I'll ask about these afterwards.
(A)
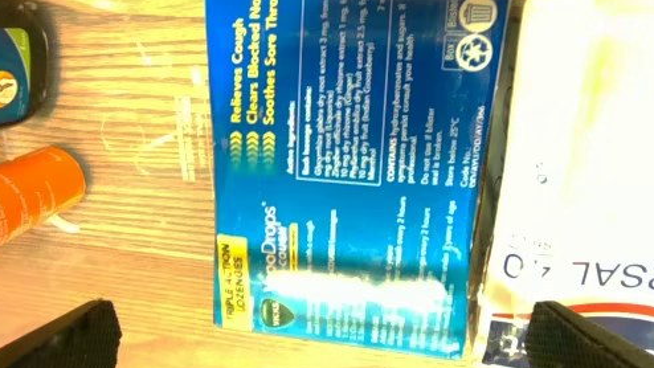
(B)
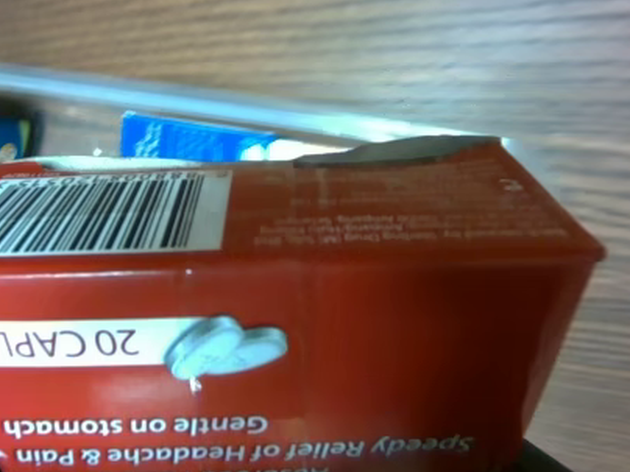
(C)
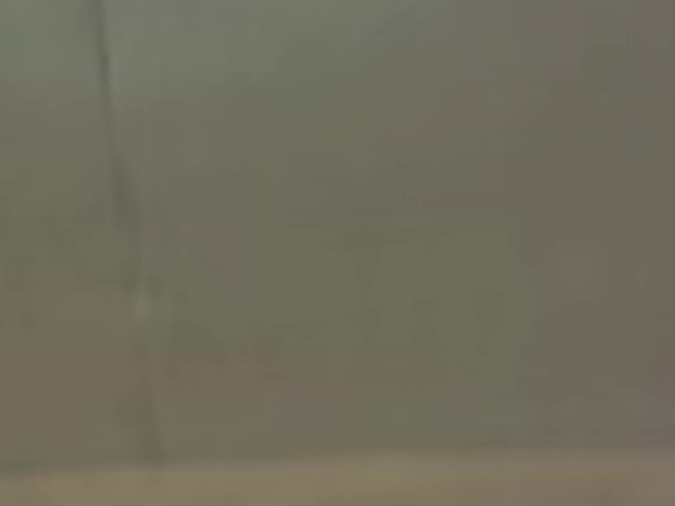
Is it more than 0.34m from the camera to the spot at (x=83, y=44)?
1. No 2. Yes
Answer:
2.
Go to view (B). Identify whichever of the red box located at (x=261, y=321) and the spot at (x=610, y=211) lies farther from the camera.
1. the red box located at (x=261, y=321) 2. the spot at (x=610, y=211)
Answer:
2.
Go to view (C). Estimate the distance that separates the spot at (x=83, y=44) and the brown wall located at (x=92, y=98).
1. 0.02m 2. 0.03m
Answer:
2.
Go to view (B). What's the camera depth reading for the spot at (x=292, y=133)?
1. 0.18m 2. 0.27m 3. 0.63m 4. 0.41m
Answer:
2.
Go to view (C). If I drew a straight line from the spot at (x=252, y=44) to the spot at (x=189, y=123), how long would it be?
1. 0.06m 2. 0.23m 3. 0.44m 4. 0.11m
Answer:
1.
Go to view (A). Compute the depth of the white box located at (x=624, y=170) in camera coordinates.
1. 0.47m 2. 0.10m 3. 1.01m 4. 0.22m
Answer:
2.
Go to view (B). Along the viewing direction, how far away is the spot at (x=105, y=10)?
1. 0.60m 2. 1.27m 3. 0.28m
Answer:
3.
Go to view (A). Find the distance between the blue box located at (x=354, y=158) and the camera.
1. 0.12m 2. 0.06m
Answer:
1.
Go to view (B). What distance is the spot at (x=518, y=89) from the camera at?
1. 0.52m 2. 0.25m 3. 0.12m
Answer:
2.
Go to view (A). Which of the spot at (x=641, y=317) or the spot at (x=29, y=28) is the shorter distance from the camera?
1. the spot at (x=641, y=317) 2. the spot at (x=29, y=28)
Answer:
1.
